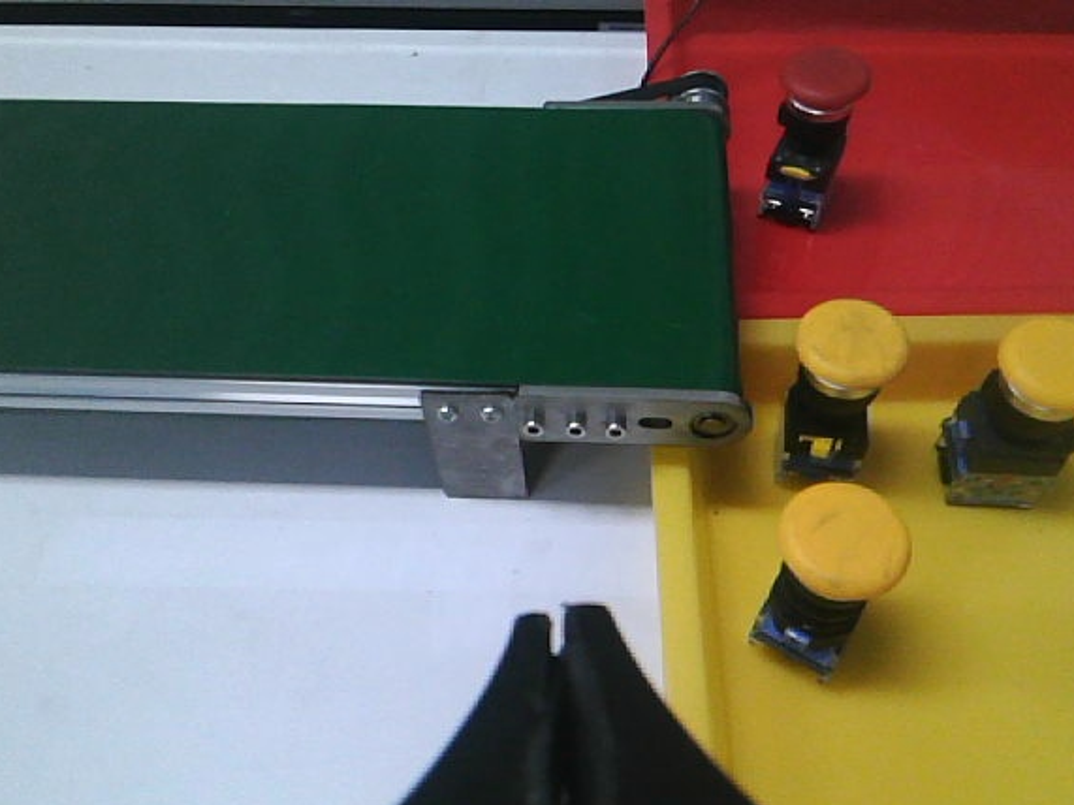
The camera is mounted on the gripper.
> How far do you reckon the yellow tray near [977, 757] is from the yellow cap near [843, 540]?
[1] 4.0 inches
[2] 2.1 inches
1
> Does the width of the yellow cap near [843, 540] exceed 3 inches?
[1] No
[2] Yes
1
> Say the depth of the yellow tray near [977, 757].
[1] 7.4 inches
[2] 12.1 inches
2
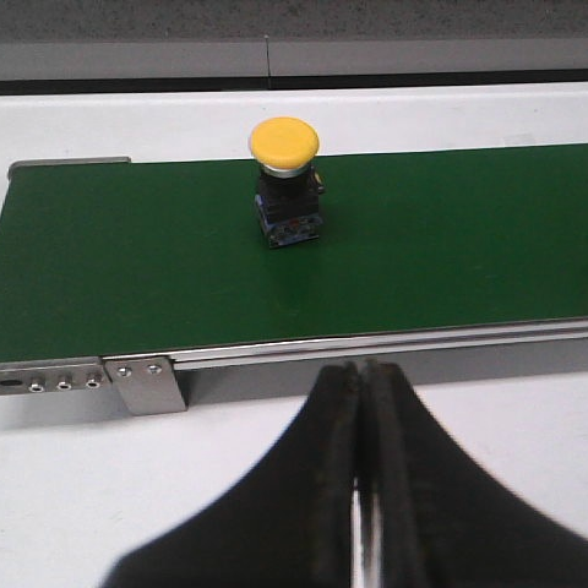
> Say the depth of the yellow cap near [282, 143].
[1] 7.4 inches
[2] 4.3 inches
[3] 12.7 inches
3
